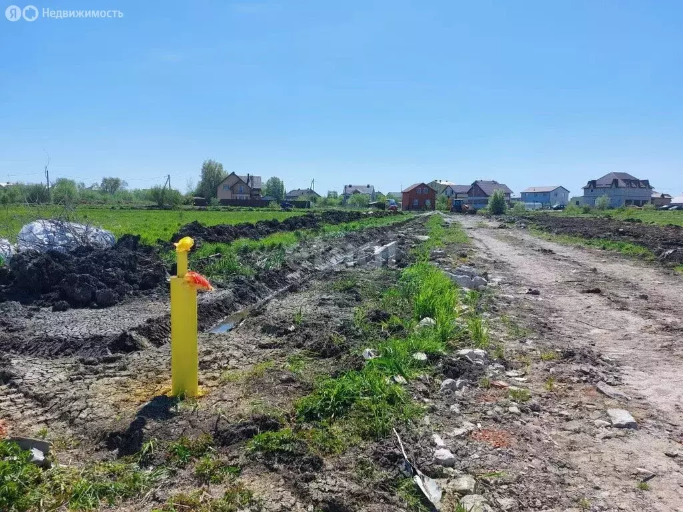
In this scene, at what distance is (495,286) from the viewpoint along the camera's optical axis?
10430mm

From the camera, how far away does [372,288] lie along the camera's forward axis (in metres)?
9.45

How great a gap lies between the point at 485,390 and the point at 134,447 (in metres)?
3.34

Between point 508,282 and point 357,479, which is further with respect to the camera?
point 508,282

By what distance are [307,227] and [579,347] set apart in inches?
850

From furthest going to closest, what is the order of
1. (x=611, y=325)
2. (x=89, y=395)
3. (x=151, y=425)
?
(x=611, y=325) > (x=89, y=395) > (x=151, y=425)

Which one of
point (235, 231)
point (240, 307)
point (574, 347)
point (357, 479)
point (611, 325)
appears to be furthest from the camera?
point (235, 231)

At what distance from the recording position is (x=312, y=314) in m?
7.59

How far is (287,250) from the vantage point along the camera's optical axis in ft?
52.1

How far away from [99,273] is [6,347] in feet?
12.4

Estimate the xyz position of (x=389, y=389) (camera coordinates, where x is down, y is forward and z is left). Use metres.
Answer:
(1.26, 4.29, -0.45)

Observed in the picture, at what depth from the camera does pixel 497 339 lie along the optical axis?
641cm

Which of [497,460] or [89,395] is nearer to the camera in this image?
[497,460]

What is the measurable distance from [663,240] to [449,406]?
19.9 metres

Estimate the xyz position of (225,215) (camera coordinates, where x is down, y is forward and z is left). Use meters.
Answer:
(-3.39, 38.00, 9.71)

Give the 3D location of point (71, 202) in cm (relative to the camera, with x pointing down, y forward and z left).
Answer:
(-149, 1259, 750)

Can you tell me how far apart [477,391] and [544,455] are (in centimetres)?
114

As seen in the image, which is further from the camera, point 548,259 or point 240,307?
point 548,259

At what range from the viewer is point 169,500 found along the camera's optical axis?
2.88 metres

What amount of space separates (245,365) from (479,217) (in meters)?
50.2

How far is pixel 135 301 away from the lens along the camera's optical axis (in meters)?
8.91

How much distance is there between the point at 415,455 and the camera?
342 centimetres

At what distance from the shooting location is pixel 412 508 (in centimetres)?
289
